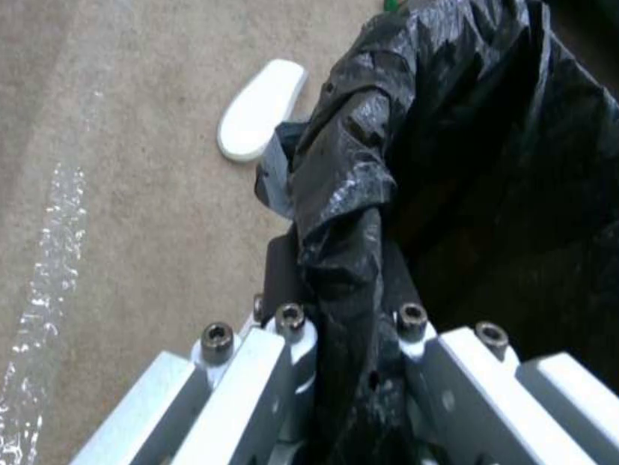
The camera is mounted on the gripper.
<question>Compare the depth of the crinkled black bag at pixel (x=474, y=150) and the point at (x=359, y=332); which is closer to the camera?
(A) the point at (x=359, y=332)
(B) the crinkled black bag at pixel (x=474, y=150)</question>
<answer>(A) the point at (x=359, y=332)</answer>
